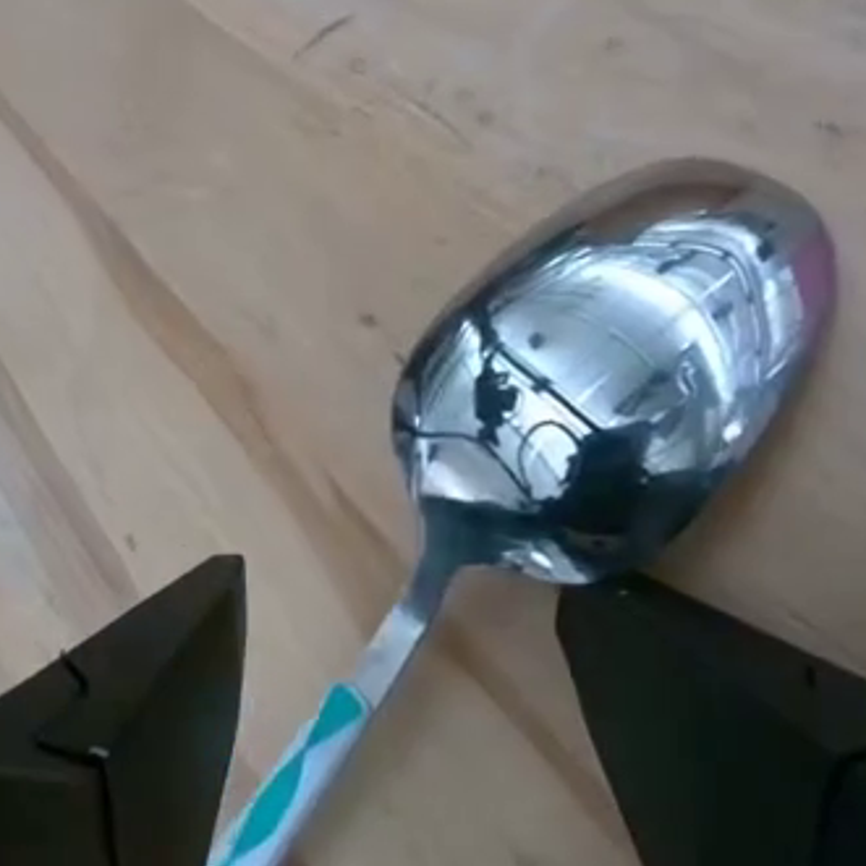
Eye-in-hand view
Centering the claw on the spoon means moving it 1.9 cm right and 3.2 cm up.
The thin utensil handle seen at [257, 841] lies roughly 4.5 cm from the fingertips.
